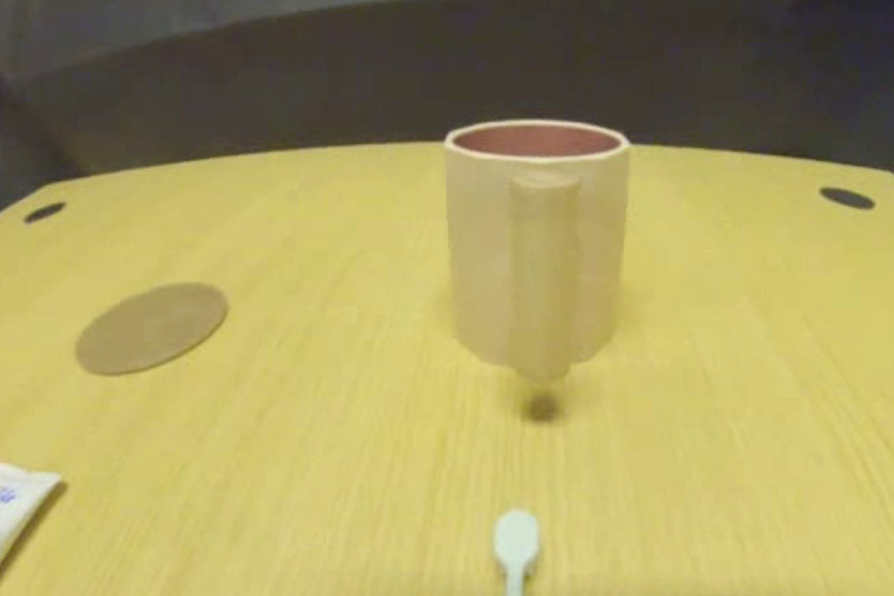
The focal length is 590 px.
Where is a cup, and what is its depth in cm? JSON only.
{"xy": [567, 184], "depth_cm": 18.0}
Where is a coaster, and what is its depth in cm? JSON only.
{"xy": [147, 332], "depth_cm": 29.0}
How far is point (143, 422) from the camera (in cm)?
22.9
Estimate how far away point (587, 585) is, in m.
0.169
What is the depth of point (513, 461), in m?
0.214
